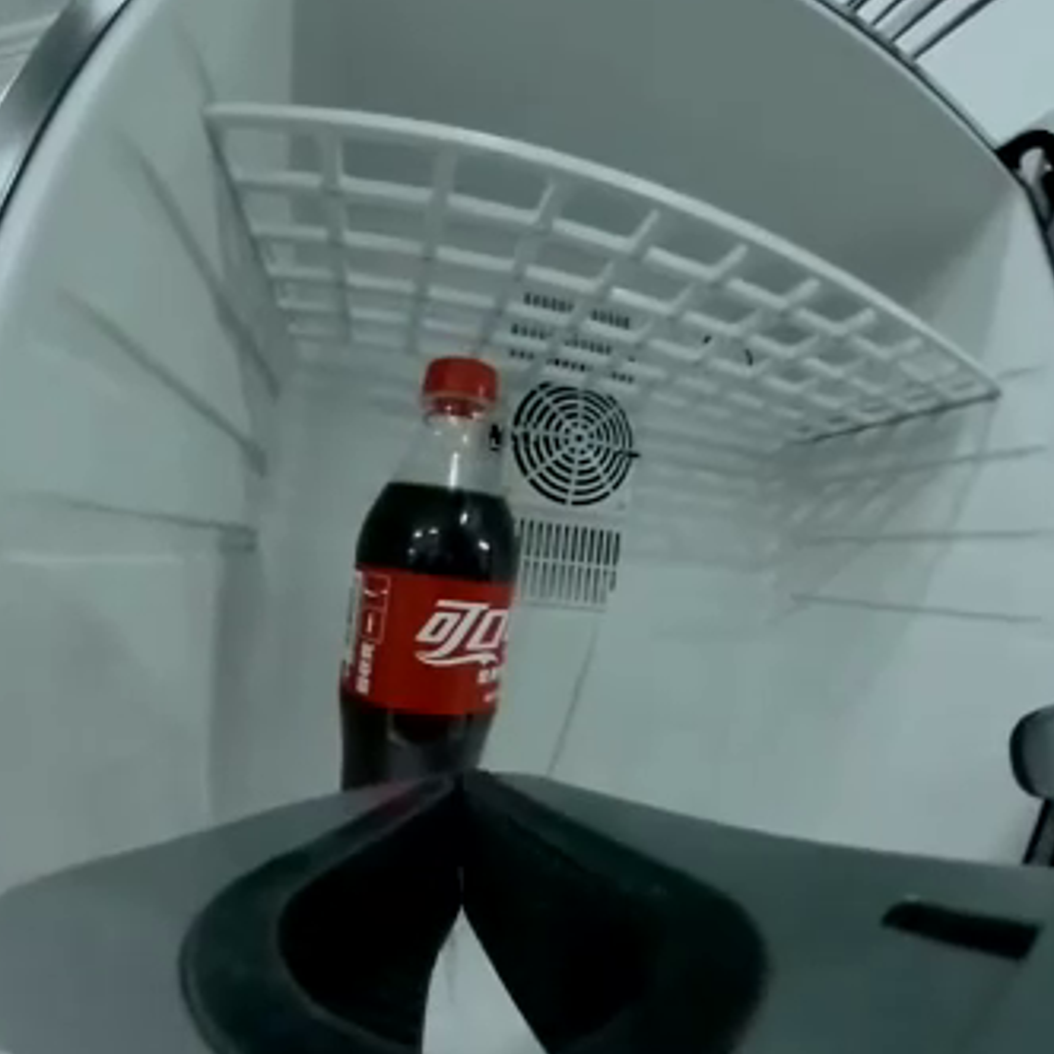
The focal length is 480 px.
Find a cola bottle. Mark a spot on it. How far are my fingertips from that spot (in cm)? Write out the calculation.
Where the fingertips would meet: pixel (493, 772), depth ≈ 11.0 cm
Cola bottle: pixel (439, 553), depth ≈ 15.9 cm
Ahead = object depth − fingertip depth = 15.9 − 11.0 = 4.9 cm
Right of the fingertips ≈ -1.5 cm
Down from the fingertips ≈ -5.3 cm
Total distance = √(ahead² + right² + down²) = √(4.9² + (-1.5)² + (-5.3)²) = 7.4 cm
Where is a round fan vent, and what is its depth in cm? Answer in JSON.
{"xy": [573, 439], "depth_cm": 28.2}
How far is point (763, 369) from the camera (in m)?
0.213
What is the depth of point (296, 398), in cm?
26.7
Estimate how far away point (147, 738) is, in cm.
13.1
